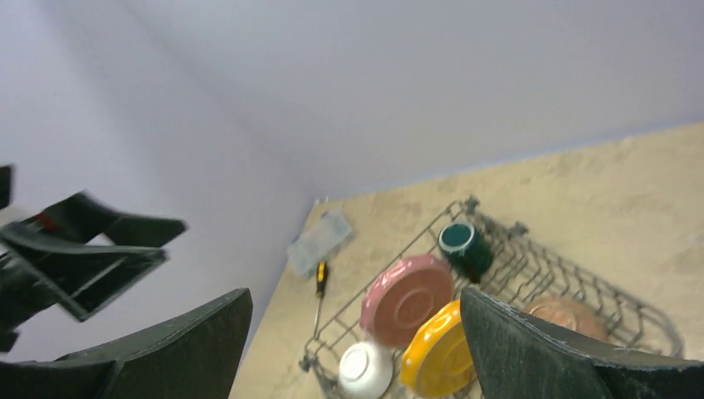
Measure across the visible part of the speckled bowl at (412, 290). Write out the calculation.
Physical size ≈ 17.8 cm
Edges: (369, 335), (441, 260)
Size in the image = sqrt((441 - 369)^2 + (335 - 260)^2) = 104 px
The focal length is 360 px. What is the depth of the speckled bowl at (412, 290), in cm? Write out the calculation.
Distance from the camera = focal length * physical size / size in the image = 360 * 17.8 / 104 = 61.6 cm
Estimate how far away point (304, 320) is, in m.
0.928
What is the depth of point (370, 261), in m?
0.925
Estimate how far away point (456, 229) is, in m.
0.702
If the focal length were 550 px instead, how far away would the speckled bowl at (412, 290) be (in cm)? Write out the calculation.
Distance from the camera = focal length * physical size / size in the image = 550 * 17.8 / 104 = 94.1 cm
